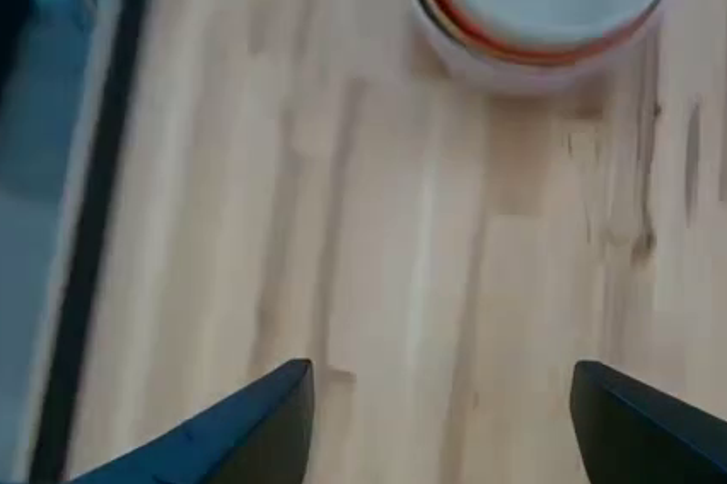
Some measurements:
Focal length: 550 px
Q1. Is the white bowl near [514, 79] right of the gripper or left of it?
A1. right

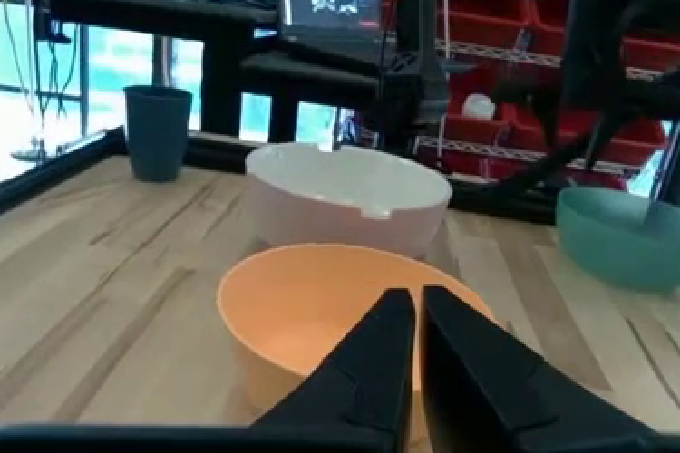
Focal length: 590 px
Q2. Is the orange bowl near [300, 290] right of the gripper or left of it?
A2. left

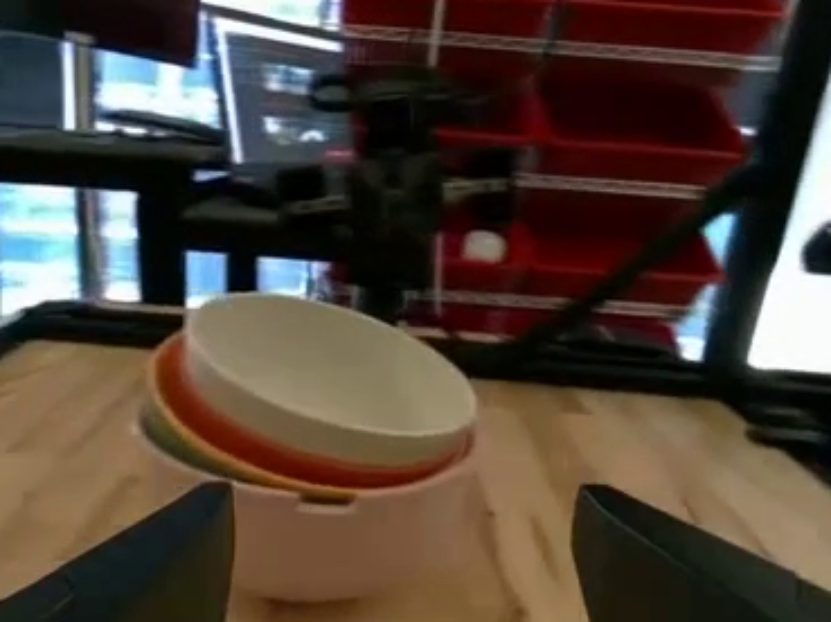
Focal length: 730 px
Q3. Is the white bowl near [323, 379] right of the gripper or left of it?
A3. left

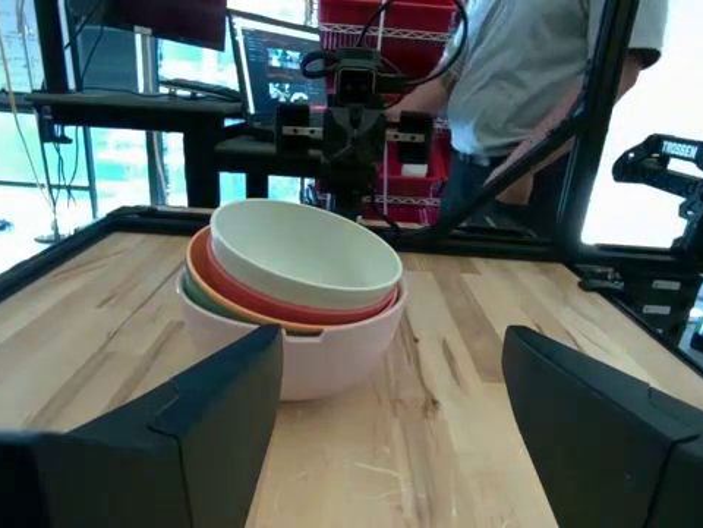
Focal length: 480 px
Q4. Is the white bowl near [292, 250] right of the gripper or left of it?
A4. left

